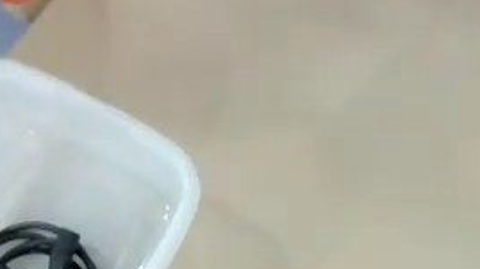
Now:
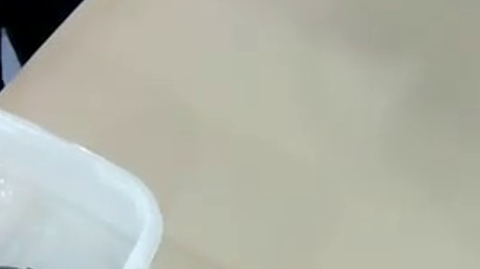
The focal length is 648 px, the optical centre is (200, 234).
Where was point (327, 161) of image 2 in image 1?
[357, 116]
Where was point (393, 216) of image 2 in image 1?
[420, 174]
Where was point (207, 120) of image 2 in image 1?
[237, 70]
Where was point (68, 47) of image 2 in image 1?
out of view
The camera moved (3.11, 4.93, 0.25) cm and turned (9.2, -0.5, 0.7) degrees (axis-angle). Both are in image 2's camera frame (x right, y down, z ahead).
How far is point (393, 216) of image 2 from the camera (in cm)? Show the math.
Match in image 1: (420, 174)
Lens distortion: too large to triangulate
Depth by eye ≈ 55.7 cm
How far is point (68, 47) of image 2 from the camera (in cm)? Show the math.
Match in image 1: out of view, so can't triangulate
Depth by eye ≈ 63.8 cm
